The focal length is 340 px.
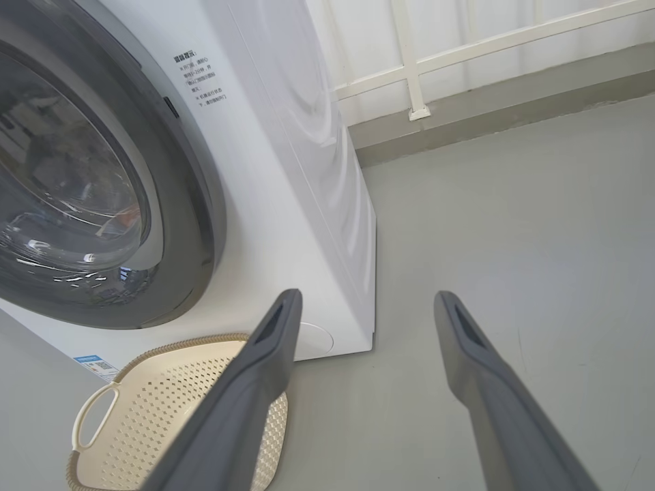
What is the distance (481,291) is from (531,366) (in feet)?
0.504

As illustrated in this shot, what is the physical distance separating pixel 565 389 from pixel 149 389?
2.090 feet

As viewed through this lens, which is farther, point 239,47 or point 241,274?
point 241,274

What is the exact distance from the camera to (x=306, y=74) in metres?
0.483

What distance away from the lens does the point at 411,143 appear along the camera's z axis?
39.51 inches

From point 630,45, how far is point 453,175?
74.0cm

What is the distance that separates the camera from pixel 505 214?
2.203 feet

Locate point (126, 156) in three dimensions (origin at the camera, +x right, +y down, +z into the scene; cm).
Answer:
(-19.2, -8.6, 33.3)

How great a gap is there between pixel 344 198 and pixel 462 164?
0.497 meters

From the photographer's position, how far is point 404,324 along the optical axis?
22.23 inches

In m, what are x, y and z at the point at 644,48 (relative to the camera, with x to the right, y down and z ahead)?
(0.946, -0.591, 0.872)

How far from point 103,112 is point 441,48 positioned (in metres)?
0.972

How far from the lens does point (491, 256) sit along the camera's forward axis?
0.603 meters

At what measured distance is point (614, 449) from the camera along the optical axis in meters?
0.322

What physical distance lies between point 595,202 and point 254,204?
0.638m

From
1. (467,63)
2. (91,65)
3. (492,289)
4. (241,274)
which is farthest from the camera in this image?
(467,63)

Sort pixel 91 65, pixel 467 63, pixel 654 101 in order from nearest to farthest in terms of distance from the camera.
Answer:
pixel 91 65 → pixel 654 101 → pixel 467 63

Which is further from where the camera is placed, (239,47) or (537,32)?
(537,32)

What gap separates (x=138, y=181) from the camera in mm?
351

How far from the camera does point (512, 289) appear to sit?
529 mm

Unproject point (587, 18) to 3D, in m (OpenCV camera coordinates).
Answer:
(0.729, -0.643, 0.842)

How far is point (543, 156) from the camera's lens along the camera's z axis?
2.539 ft

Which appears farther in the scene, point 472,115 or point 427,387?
point 472,115
